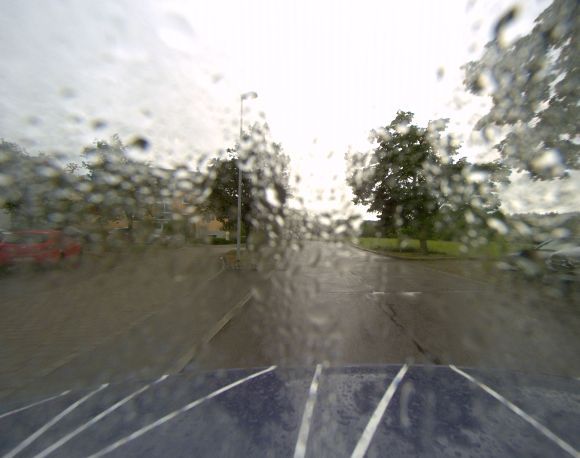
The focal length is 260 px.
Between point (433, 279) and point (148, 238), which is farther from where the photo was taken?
point (148, 238)

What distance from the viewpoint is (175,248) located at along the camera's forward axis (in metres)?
19.8

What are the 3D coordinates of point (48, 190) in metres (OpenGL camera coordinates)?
(-15.39, 2.43, -18.88)

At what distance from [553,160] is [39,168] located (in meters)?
28.7

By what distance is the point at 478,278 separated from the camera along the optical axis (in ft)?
27.1

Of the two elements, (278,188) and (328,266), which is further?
(278,188)

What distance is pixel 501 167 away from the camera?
13245 millimetres

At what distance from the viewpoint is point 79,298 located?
7148 mm

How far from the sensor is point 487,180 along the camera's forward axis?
43.0ft

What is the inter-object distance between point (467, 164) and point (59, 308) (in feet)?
61.4

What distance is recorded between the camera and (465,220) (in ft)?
52.9

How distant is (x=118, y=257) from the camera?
1542 cm

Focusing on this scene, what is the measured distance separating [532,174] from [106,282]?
12.9 metres

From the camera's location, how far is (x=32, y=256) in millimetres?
10421

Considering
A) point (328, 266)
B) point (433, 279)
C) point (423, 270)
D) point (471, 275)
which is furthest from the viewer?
point (328, 266)

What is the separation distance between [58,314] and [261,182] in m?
11.9

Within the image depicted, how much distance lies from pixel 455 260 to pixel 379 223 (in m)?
7.13

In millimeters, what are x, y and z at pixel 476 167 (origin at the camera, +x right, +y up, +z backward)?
(11204, 3683, -14193)

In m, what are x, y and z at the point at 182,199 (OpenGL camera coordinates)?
(-14.61, 4.15, -38.40)

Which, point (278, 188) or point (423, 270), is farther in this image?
point (278, 188)

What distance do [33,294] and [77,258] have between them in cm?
604

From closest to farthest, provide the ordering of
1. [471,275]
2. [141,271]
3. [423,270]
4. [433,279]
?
[433,279] < [471,275] < [423,270] < [141,271]

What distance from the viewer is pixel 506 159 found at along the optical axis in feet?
19.7
